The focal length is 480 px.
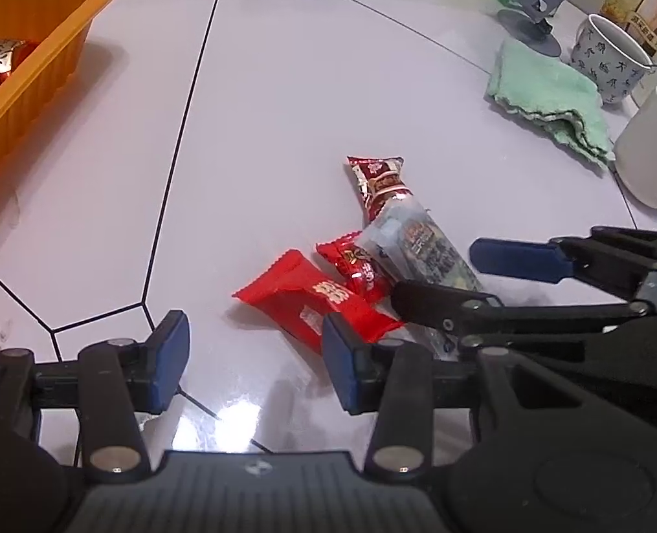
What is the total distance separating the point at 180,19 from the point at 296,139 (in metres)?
0.145

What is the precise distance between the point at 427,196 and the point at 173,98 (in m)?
0.170

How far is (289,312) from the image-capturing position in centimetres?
20.8

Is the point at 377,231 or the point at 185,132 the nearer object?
the point at 377,231

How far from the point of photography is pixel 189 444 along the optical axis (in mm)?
184

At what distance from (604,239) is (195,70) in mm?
268

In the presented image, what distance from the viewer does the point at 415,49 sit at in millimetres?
382

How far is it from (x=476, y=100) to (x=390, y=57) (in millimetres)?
79

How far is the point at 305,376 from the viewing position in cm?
21.4

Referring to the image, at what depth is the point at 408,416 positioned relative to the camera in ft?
0.254

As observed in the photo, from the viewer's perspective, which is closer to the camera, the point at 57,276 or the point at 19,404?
the point at 19,404

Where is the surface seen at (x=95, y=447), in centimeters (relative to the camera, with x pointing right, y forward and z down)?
(-3.3, 6.2, 2.8)

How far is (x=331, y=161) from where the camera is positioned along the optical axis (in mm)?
285

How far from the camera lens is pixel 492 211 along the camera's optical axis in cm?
30.4

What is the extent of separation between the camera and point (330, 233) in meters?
0.257

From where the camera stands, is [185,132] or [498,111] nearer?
[185,132]

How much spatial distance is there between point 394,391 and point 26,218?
0.680 ft

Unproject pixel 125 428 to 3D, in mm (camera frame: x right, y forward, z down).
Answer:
(-31, 68, 26)

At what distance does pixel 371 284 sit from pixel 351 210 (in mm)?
58

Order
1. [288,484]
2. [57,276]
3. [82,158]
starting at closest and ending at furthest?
[288,484] < [57,276] < [82,158]

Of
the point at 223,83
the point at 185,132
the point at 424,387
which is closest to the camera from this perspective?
the point at 424,387

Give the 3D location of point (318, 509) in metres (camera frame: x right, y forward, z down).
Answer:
(0.000, 0.056, 0.031)

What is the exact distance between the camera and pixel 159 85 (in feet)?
0.908
